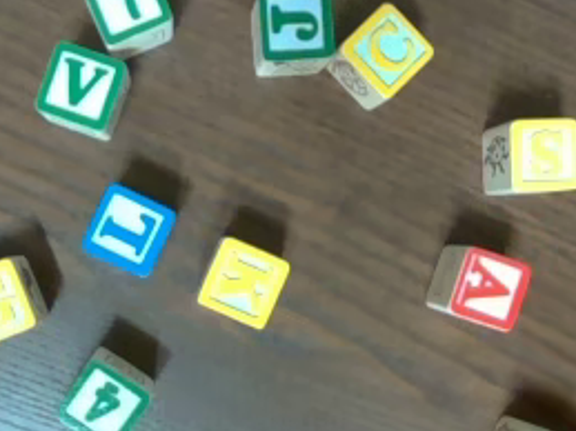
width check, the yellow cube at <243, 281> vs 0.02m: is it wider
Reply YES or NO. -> YES.
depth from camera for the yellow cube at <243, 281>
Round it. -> Depth: 0.30m.
